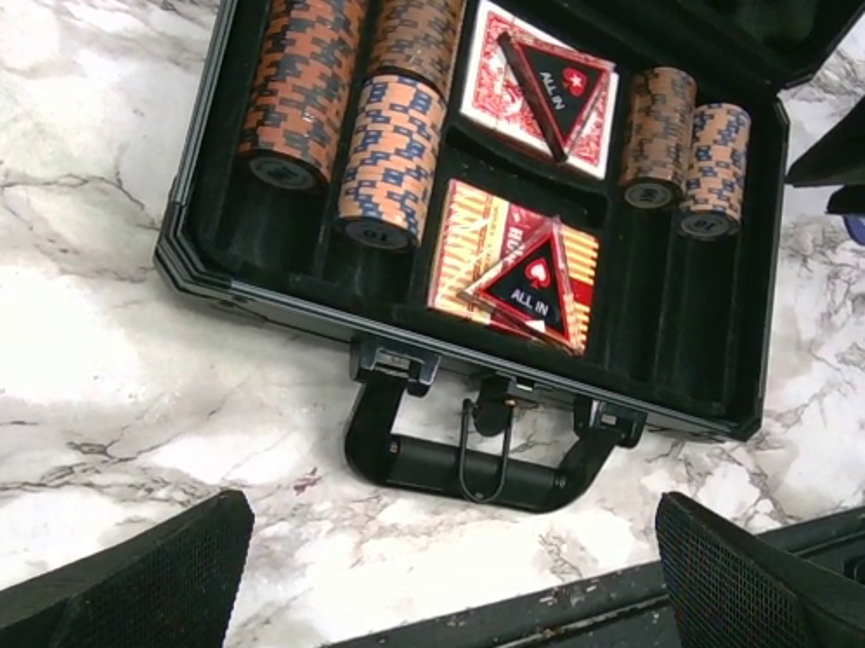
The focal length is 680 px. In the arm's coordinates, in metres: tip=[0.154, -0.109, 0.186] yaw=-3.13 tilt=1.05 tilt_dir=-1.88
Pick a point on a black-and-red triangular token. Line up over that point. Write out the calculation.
Black-and-red triangular token: at (559, 78)
Spot straight below the gripper: (277, 494)
Error right in the picture ≈ 0.130 m
Error up in the picture ≈ 0.215 m
Picture right, in the arm's axes = (cos(yaw), sin(yaw)) = (cos(-3.13), sin(-3.13)) = (-1.000, -0.012)
Picture up, in the arm's axes = (-sin(yaw), cos(yaw)) = (0.012, -1.000)
Move = error right × picture right + error up × picture up = 0.130 × (-1.000, -0.012) + 0.215 × (0.012, -1.000) = (-0.127, -0.217) m
Goal = tip + move = (0.154, -0.109) + (-0.127, -0.217) = (0.027, -0.326) m
Distance to move = √((-0.127)² + (-0.217)²) = 0.251 m
Already lined up (within 0.02 m)? 0.251 ≥ 0.02, so no
